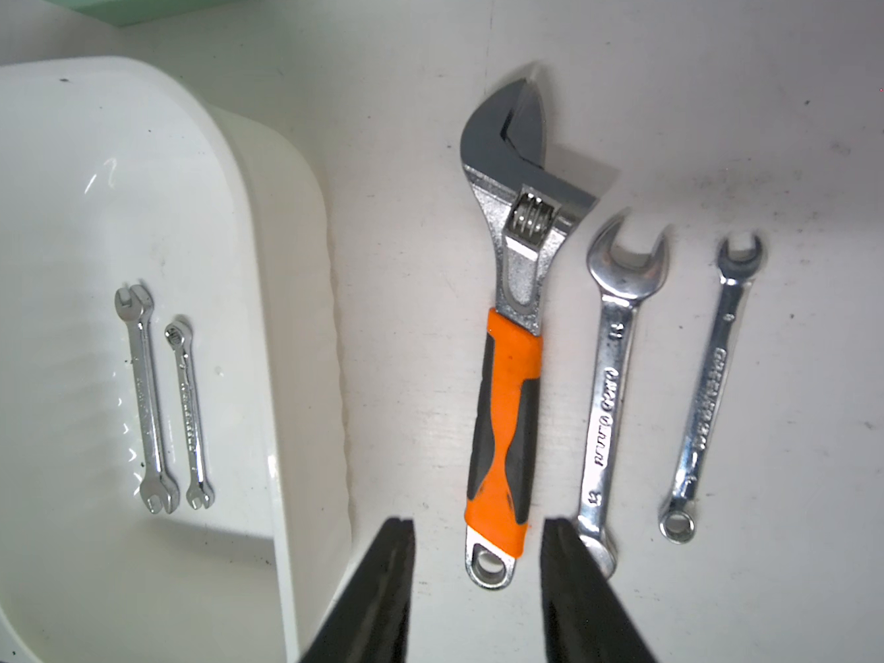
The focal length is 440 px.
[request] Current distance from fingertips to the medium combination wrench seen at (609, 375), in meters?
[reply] 0.103 meters
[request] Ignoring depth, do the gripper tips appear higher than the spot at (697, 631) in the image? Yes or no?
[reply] Yes
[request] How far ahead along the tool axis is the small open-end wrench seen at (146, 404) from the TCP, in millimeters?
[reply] 124 millimeters
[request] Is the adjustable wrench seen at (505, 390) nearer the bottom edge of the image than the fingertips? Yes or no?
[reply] No
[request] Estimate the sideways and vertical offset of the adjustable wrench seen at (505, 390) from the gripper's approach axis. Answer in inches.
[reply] 0.6 inches right, 1.0 inches down
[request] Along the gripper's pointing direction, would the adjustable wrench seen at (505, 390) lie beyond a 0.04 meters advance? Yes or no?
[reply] Yes
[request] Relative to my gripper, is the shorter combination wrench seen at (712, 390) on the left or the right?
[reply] Right
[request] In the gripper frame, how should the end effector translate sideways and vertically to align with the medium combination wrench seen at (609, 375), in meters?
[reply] 0.057 meters right, 0.021 meters down
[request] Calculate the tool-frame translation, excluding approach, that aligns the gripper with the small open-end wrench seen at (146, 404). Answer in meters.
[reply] 0.174 meters left, 0.071 meters down
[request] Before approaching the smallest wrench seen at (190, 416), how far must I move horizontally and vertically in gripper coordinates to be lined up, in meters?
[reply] 0.147 meters left, 0.072 meters down
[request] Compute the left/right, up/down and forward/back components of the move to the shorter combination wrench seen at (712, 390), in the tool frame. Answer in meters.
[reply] 0.095 meters right, 0.021 meters down, 0.076 meters forward
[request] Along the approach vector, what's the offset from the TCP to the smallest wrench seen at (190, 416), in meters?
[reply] 0.117 meters
